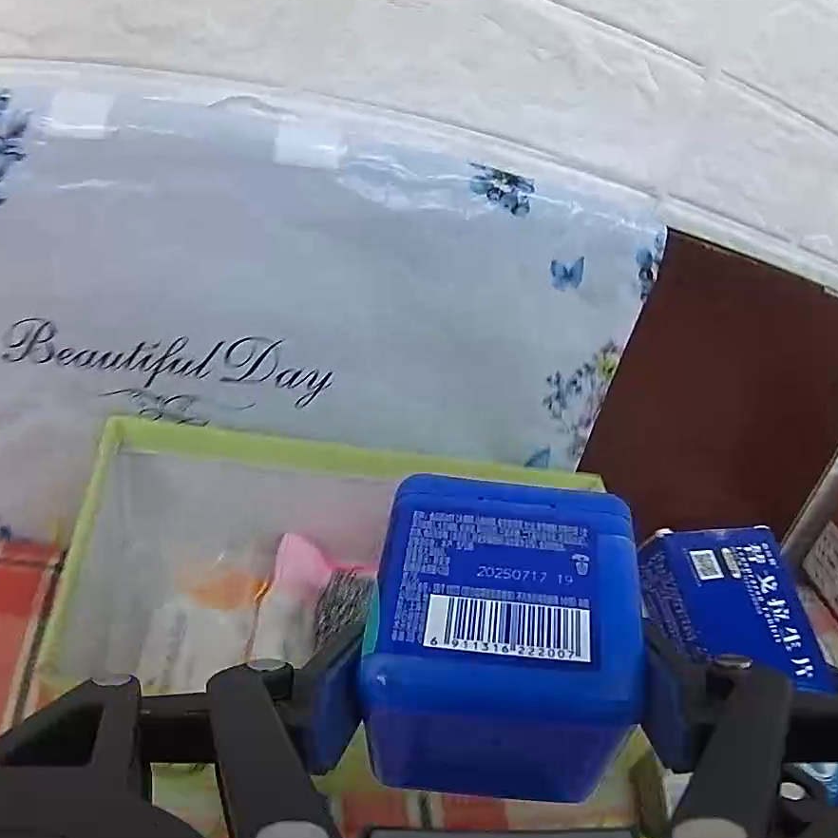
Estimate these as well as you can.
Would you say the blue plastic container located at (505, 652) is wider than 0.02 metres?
yes
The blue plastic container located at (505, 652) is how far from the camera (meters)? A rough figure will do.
0.12 metres
